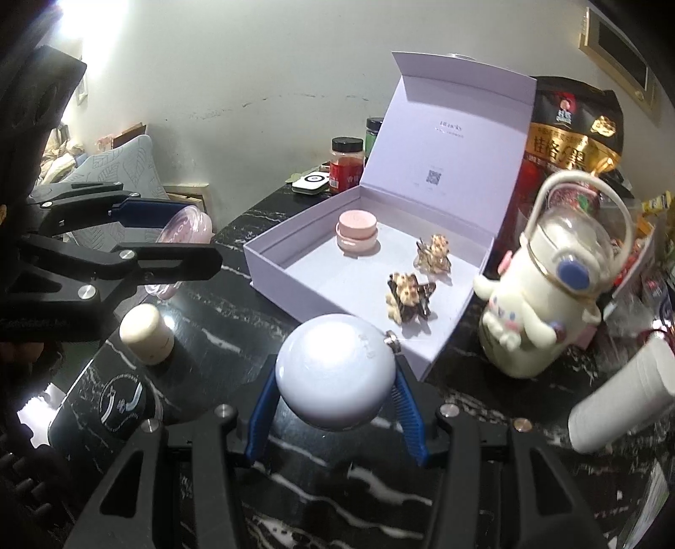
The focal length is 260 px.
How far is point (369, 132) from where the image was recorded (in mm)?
386

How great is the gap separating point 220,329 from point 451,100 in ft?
1.468

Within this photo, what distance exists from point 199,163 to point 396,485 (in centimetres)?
101.5

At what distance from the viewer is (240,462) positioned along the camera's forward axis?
64 mm

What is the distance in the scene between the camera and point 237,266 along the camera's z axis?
1.106 feet

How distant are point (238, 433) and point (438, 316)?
24.8 cm

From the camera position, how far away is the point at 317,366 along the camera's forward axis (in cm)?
9.4

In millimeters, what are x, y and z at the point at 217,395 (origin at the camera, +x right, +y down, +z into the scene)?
(-109, 96, 208)

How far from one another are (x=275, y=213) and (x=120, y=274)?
390 millimetres

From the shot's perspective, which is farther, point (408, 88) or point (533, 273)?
point (408, 88)

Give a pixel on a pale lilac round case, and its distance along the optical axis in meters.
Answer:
[336, 372], 0.092 meters

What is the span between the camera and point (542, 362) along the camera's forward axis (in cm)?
17.7

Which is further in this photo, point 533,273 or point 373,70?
point 373,70

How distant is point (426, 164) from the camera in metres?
0.324

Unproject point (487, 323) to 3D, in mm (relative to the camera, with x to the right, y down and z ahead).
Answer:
(131, 27, 195)

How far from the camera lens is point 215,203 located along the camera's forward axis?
0.859 metres

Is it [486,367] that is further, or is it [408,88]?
[408,88]

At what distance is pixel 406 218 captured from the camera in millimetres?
367
